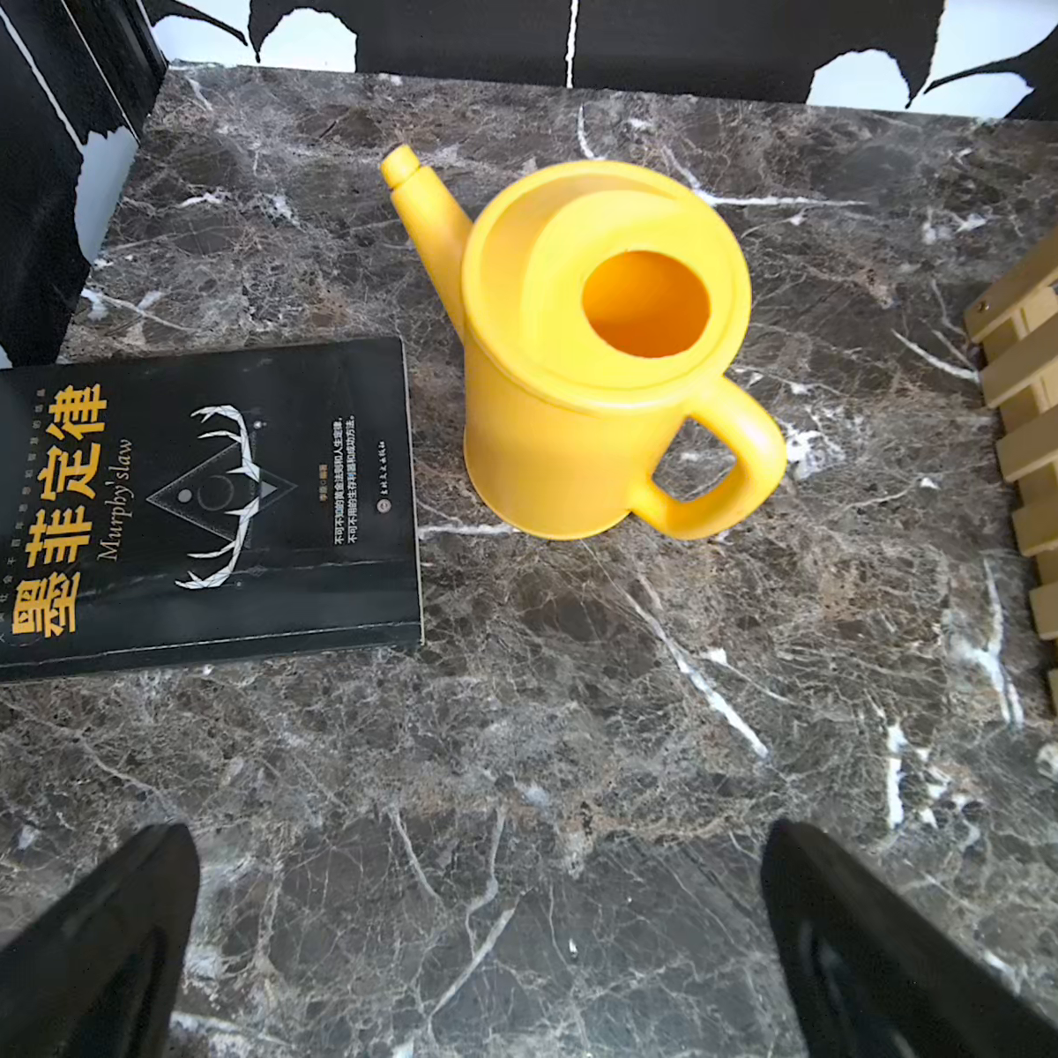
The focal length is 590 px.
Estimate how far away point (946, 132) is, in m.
0.379
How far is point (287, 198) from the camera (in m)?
0.363
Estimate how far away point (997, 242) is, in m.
0.348
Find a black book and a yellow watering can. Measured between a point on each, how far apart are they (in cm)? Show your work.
Black book: at (187, 519), depth ≈ 27.3 cm
Yellow watering can: at (592, 284), depth ≈ 19.8 cm
Gap across the image ≈ 18.7 cm
Depth gap = 27.3 - 19.8 = 7.5 cm
Straight-line distance = sqrt(gap across the image^2 + depth gap^2) = sqrt(18.7^2 + 7.5^2) = 20.1 cm
